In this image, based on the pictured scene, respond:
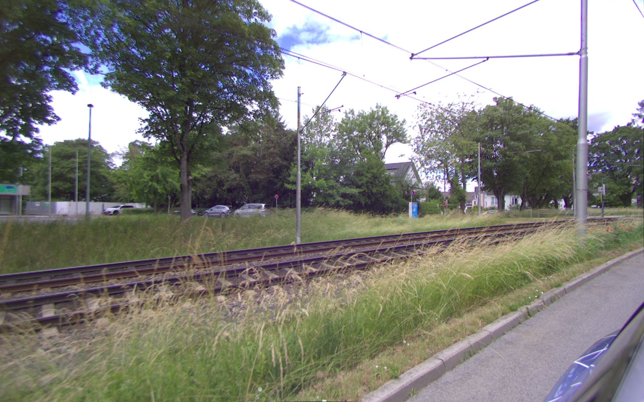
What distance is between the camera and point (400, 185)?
4882 cm

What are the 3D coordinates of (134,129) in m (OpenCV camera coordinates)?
(-9.94, -3.55, 18.08)

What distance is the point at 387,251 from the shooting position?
12.1 m

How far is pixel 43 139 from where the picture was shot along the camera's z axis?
1350 cm

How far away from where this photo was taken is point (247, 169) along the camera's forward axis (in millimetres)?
47374

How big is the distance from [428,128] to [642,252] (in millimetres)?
23157

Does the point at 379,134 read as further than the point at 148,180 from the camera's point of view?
Yes

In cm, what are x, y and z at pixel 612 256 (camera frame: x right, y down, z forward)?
(714, 137, 806)

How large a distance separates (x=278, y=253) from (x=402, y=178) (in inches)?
1827

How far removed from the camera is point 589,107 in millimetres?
8299

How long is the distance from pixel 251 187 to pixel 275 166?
23.5ft

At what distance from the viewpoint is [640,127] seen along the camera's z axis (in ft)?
180

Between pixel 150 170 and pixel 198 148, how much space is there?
674 inches

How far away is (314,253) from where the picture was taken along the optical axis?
11.2 meters

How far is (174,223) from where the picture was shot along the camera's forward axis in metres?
16.4

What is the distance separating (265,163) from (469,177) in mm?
24442

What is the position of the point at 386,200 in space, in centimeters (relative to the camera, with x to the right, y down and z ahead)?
(889, 36, 4294)

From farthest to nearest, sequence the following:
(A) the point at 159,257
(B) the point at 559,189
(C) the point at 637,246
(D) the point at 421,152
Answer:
(B) the point at 559,189 → (D) the point at 421,152 → (A) the point at 159,257 → (C) the point at 637,246

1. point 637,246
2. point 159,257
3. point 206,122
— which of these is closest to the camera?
point 637,246

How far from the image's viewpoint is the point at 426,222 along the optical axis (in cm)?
2496

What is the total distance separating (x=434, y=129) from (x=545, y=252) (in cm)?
2737

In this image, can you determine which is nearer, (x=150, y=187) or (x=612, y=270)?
(x=612, y=270)
